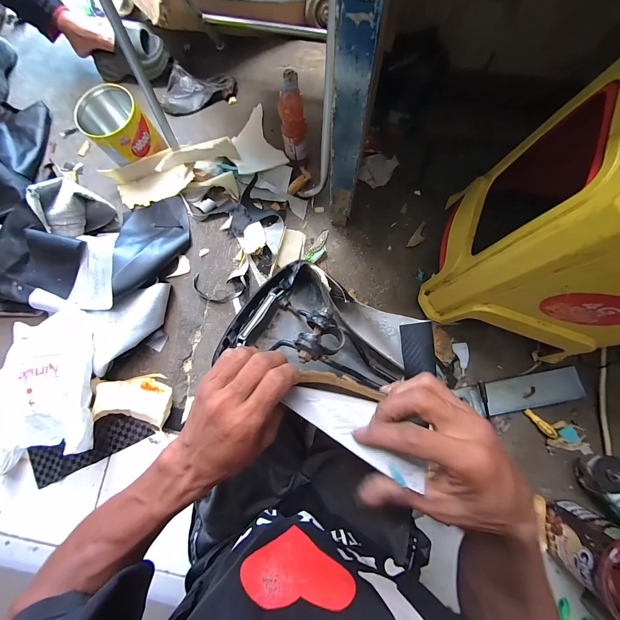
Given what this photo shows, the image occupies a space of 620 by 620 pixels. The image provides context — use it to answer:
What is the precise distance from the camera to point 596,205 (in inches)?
11.78

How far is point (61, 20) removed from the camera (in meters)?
0.748

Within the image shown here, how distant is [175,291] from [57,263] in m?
0.285

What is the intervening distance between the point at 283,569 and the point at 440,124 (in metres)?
1.039

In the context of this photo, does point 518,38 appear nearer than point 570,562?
No

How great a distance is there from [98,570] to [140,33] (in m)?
1.195

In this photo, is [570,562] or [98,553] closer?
[98,553]

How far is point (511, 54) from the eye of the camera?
672 mm

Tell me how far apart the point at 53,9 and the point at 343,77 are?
3.307ft

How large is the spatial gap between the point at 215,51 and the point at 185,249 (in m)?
0.632

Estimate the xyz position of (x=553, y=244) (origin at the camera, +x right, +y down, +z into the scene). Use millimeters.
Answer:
(317, -85, 351)

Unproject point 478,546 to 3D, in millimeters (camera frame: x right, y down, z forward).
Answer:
(173, 243, 277)

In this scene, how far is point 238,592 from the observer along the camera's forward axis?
213mm

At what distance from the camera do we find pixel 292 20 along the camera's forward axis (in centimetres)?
71.7

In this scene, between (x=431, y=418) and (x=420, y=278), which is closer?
(x=431, y=418)

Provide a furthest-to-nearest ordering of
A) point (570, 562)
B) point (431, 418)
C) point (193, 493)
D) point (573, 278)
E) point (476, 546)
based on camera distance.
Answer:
point (570, 562) > point (573, 278) > point (476, 546) > point (193, 493) > point (431, 418)

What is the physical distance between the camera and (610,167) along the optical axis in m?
0.294

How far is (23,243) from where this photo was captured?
0.677m

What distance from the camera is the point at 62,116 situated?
0.857m

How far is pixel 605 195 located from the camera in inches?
11.47

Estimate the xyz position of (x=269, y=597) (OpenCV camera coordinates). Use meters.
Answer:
(-0.032, 0.230, 0.216)

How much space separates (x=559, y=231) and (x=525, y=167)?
0.611 feet

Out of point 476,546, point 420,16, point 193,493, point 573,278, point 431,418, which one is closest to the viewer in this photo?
point 431,418
